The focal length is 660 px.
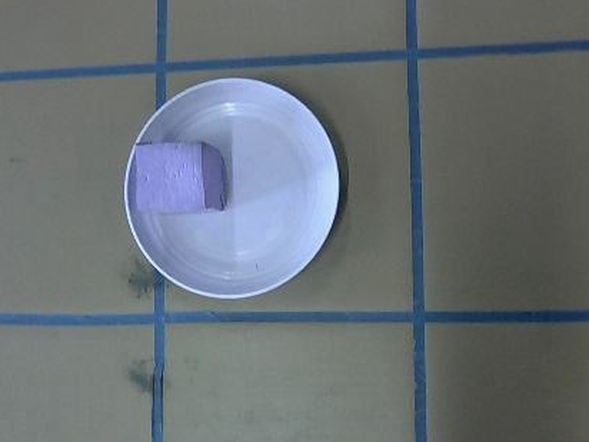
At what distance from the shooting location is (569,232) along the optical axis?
576 millimetres

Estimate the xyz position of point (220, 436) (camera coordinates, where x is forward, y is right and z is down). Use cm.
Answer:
(60.2, -6.7, 19.7)

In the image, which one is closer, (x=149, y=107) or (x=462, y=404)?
(x=462, y=404)

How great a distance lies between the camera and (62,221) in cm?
64.3

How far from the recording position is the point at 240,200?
2.025 feet

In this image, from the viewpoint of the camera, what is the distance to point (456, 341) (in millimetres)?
581

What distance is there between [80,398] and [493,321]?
387 mm

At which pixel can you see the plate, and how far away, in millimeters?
(273,226), 610 millimeters

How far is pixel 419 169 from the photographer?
0.599 m

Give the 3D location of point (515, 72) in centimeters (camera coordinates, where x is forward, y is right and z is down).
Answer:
(59.5, 19.9, -13.4)

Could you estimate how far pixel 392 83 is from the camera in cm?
61.0

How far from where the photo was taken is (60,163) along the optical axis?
2.126 ft

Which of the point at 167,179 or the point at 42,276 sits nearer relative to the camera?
the point at 167,179

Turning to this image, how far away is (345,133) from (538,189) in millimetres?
179

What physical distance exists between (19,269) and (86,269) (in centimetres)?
6.9

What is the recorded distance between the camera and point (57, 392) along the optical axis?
627mm

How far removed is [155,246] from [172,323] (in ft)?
0.244

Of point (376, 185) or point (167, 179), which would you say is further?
point (376, 185)
